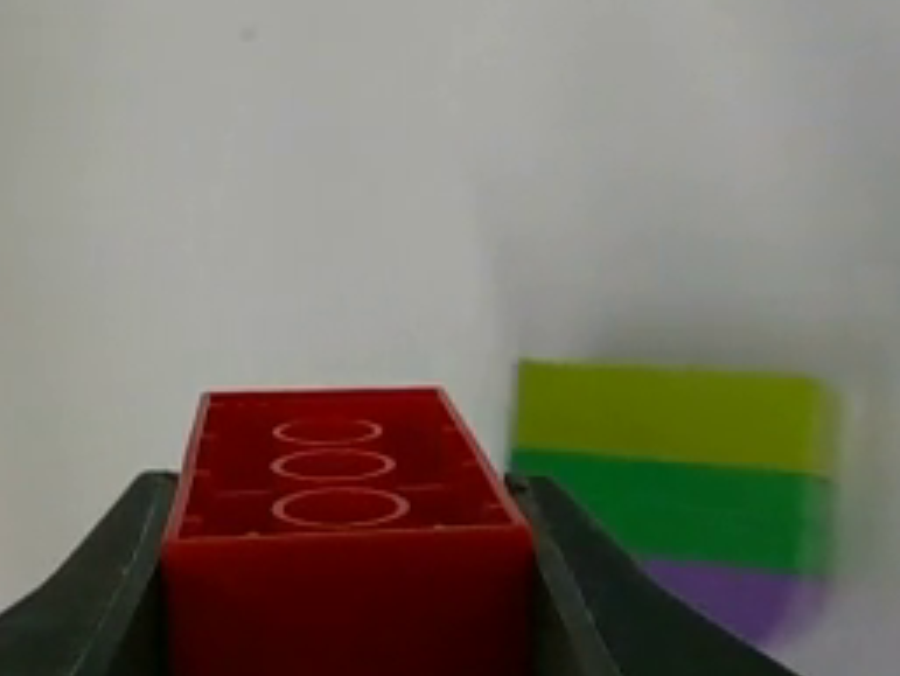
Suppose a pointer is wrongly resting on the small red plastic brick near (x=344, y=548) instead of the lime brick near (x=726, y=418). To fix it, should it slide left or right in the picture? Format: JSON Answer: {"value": "right"}
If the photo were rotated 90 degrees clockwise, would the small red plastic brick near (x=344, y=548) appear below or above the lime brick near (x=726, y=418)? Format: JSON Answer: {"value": "above"}
